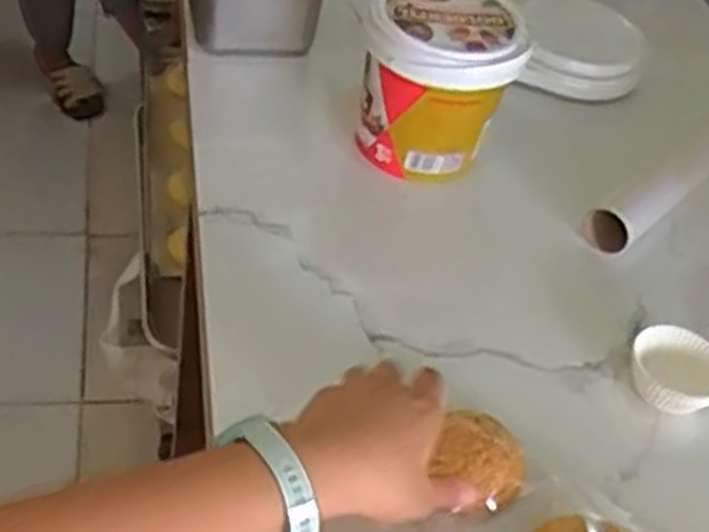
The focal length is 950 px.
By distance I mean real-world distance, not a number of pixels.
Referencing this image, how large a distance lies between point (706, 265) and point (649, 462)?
0.210 meters

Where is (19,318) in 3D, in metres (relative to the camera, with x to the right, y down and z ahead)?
(-0.615, 0.097, 1.699)

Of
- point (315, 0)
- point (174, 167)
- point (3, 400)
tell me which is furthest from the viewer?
point (3, 400)

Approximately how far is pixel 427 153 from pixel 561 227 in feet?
0.413

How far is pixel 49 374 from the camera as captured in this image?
1.591 metres

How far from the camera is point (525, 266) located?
0.765 m

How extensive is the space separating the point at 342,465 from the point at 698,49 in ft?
2.779

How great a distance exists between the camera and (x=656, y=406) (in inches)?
26.34

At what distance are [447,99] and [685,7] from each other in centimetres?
54.9

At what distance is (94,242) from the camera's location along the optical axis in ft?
6.090

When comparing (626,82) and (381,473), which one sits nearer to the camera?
(381,473)

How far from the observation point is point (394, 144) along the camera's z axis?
2.573 ft

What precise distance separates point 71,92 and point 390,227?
161.5 centimetres

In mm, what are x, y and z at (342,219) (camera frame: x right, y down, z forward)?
(-10, -38, 771)

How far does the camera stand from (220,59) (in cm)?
89.3

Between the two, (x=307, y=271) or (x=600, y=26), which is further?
(x=600, y=26)

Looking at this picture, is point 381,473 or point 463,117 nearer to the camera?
point 381,473

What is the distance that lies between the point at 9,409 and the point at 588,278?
3.671 feet

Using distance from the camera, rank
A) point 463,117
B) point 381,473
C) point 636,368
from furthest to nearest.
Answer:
point 463,117
point 636,368
point 381,473

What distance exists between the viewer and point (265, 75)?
0.906 metres

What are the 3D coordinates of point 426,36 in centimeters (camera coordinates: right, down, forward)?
(5.5, -17.8, 73.8)

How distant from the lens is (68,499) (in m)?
0.390

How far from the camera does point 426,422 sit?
49.3 cm
